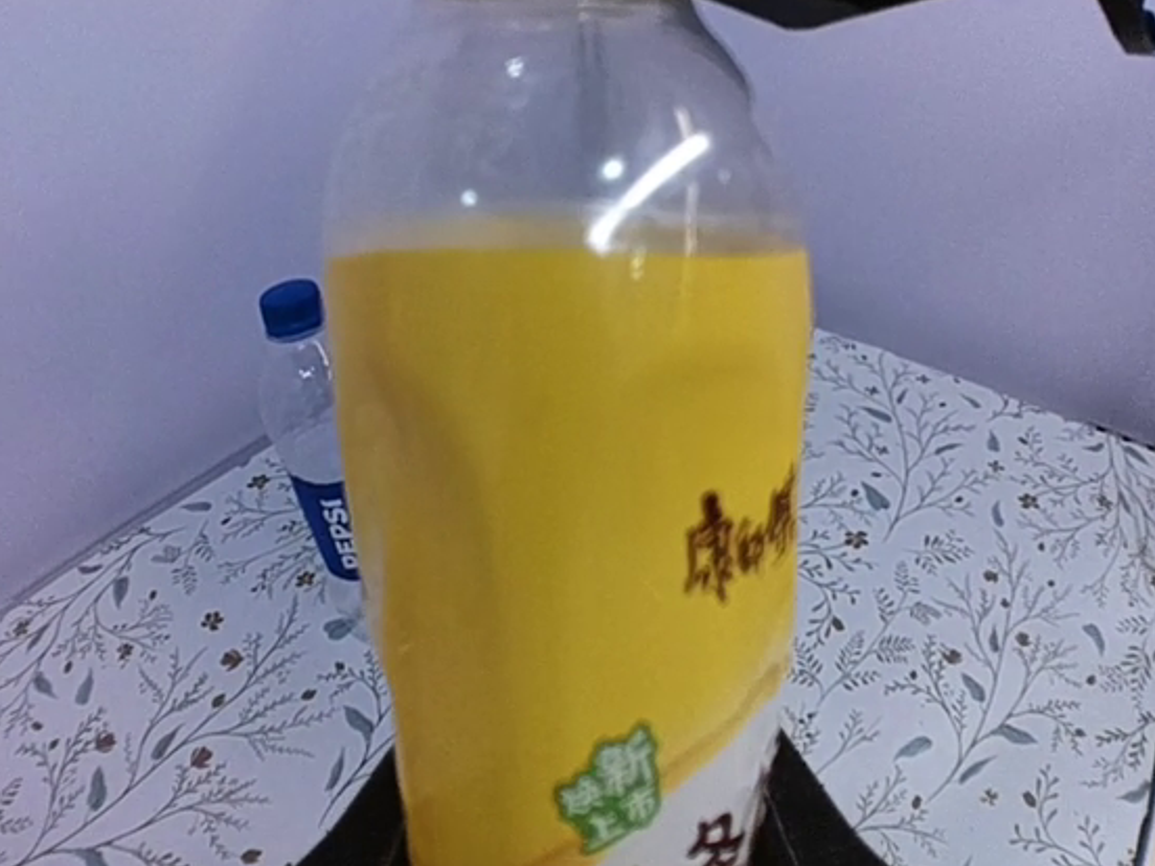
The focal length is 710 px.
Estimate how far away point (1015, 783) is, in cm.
30.5
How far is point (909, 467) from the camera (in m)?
0.54
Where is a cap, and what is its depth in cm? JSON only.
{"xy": [291, 306], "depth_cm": 30.7}
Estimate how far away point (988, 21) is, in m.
0.52
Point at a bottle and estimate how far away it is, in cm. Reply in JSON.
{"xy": [570, 275], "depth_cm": 4.2}
